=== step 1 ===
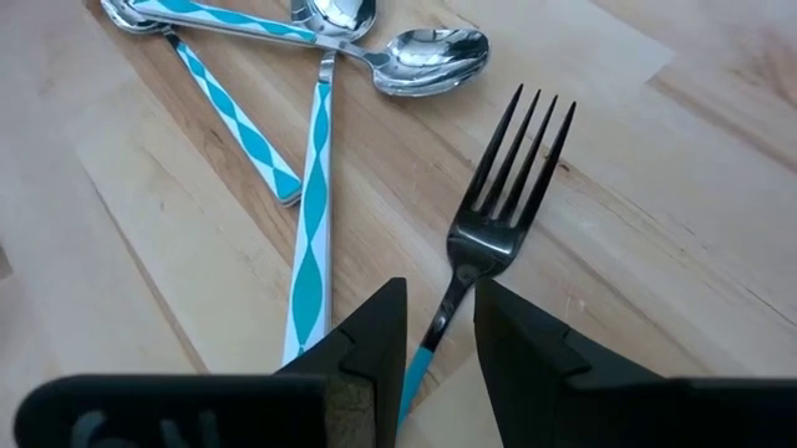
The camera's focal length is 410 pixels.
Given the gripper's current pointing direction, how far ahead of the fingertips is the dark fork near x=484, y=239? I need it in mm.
about 34 millimetres
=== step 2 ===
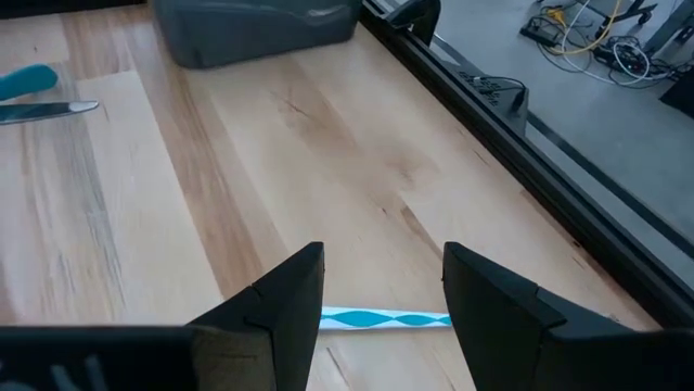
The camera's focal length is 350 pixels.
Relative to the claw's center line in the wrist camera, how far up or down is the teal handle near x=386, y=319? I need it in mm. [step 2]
down 72 millimetres
